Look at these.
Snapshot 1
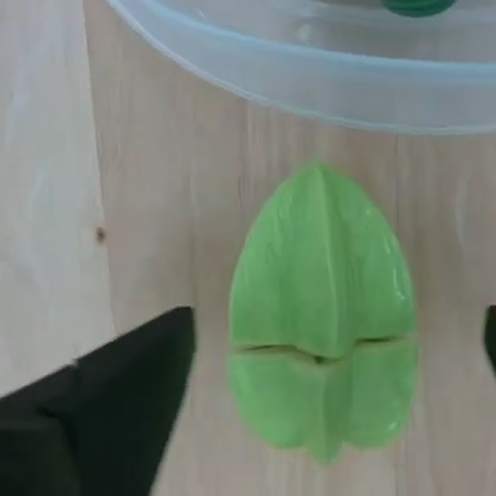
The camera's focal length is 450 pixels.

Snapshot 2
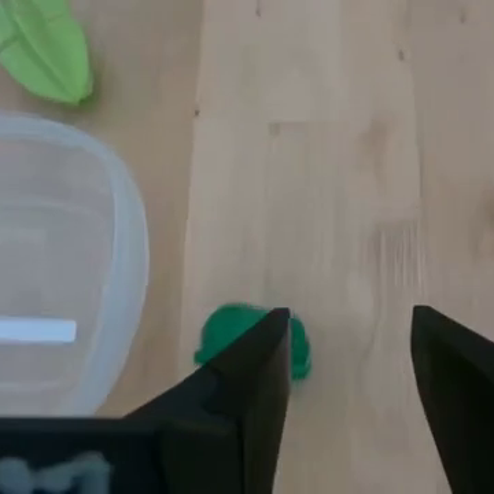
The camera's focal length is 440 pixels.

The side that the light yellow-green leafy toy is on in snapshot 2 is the left.
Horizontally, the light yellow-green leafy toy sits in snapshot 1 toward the right.
